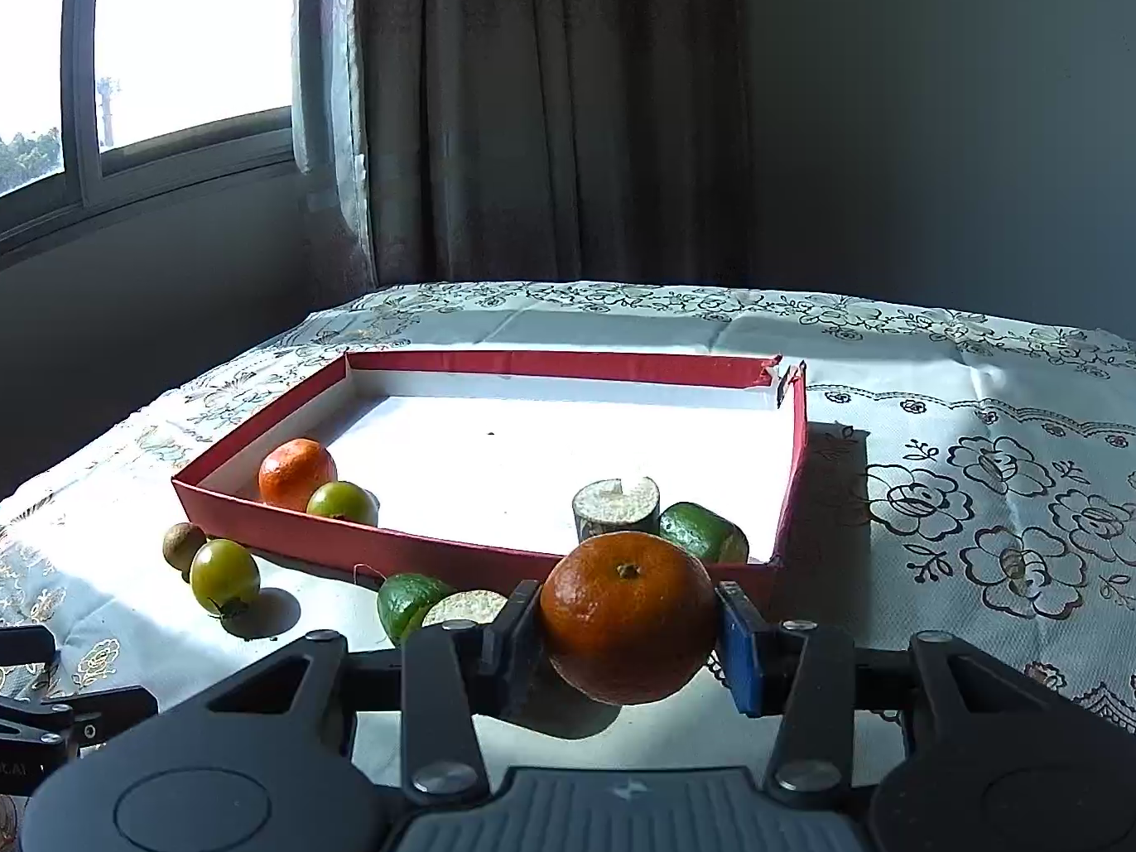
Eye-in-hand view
Prompt: Relative to the orange tangerine at (x=628, y=628), does the green tomato at (x=343, y=502) belong to the background or the foreground of the shot?
Response: The background.

Prompt: Which side of the green tomato at (x=343, y=502), left or right from the camera's view, is nearer to the orange tangerine at (x=628, y=628) for a hand to reach in?
Response: Right.

Prompt: Rotate this picture by 180°. Which side is the orange tangerine at (x=628, y=628) on relative to the green tomato at (x=343, y=502), right or left?
Response: Left.

